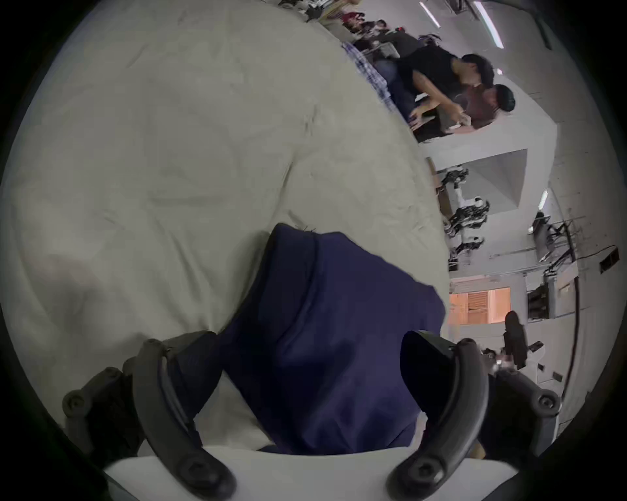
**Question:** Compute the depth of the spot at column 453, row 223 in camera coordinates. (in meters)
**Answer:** 2.32m

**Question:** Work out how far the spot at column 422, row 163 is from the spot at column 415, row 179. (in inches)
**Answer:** 17in

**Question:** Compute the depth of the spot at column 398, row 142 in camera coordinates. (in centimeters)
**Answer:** 44cm

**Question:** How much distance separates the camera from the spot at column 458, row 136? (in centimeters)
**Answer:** 196cm

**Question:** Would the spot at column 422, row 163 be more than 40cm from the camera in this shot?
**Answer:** Yes

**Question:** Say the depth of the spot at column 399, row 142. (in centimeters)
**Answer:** 46cm

